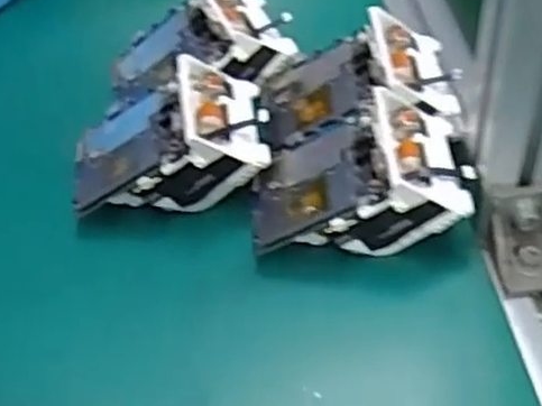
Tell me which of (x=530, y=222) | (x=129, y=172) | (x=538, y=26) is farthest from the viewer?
(x=129, y=172)

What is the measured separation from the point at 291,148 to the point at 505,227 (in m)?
0.127

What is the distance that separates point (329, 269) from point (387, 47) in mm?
150

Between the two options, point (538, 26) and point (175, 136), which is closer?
point (538, 26)

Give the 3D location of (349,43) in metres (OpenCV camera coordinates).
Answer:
(0.048, -0.097, 0.477)

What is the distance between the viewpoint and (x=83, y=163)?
477 millimetres

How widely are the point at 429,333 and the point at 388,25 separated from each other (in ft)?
0.638

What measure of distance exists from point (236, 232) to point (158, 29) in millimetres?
161

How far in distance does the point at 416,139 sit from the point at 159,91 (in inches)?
6.11

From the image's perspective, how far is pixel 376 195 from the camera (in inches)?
15.52

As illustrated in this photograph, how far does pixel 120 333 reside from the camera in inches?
17.09

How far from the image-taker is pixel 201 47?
0.493 m

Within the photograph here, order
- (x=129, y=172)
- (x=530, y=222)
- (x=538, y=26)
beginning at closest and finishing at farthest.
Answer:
(x=538, y=26), (x=530, y=222), (x=129, y=172)

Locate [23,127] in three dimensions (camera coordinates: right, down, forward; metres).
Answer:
(-0.193, -0.059, 0.620)

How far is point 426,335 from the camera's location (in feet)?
1.276

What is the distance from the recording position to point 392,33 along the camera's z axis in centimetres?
48.0

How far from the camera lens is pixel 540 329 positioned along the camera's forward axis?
0.400 m

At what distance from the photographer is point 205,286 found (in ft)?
1.423

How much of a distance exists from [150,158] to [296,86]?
0.110 metres

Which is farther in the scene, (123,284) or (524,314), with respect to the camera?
(123,284)

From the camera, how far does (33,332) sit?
0.445 m

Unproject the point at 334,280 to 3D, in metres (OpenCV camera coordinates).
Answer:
(0.034, 0.042, 0.419)

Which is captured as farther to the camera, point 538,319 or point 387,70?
point 387,70
